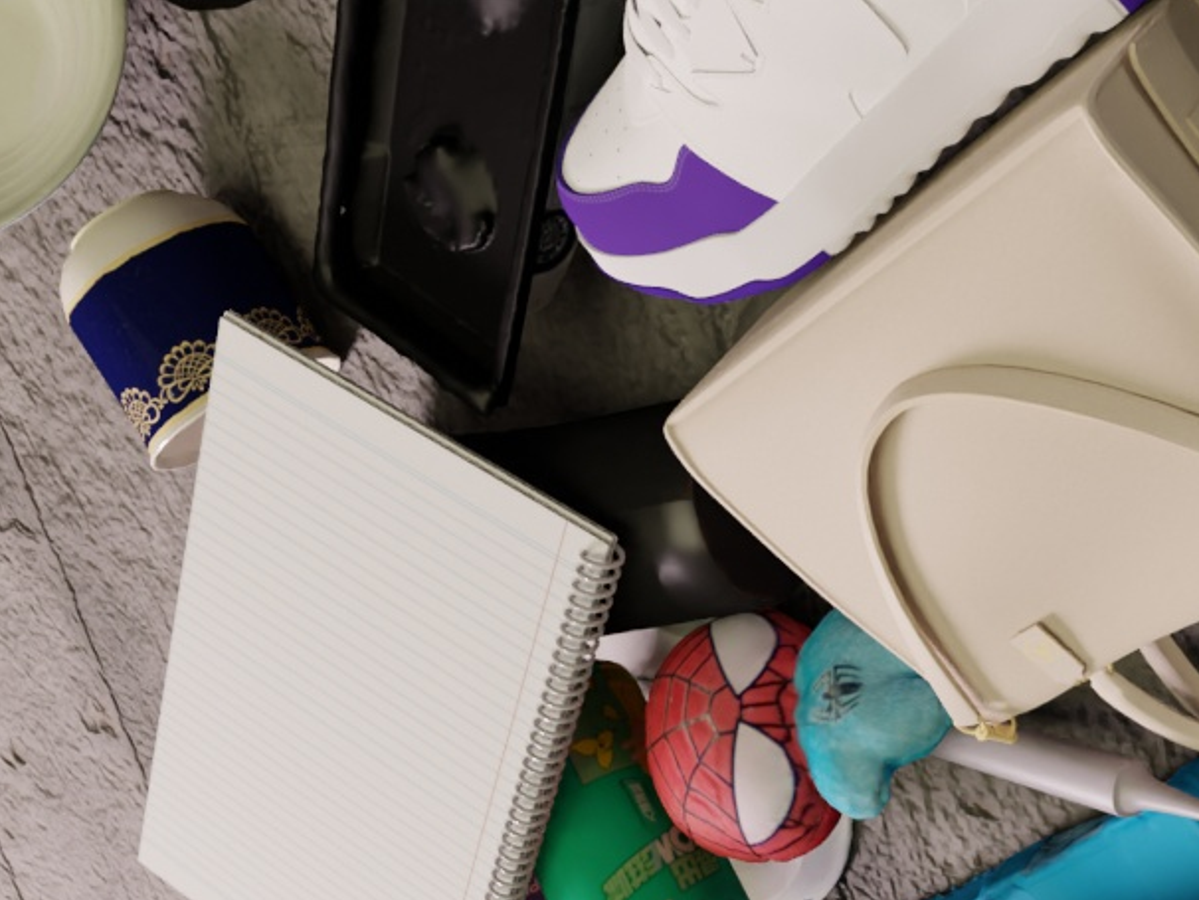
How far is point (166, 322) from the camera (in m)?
0.70
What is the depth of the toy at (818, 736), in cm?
62.2
